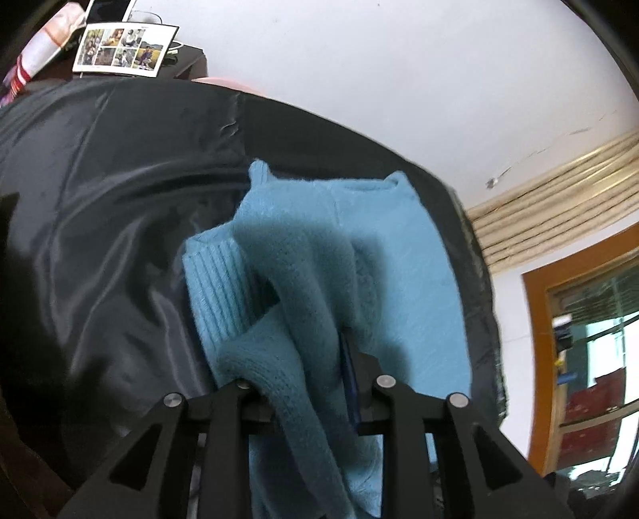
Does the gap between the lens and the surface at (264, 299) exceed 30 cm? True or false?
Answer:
False.
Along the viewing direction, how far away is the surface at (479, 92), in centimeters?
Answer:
51.9 cm.
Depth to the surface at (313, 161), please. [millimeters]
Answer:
256 mm.
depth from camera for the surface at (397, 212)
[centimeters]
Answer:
20.0 cm.
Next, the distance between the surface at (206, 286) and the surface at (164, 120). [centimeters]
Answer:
17.8 cm.
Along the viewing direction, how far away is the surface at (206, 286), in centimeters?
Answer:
11.8 cm.
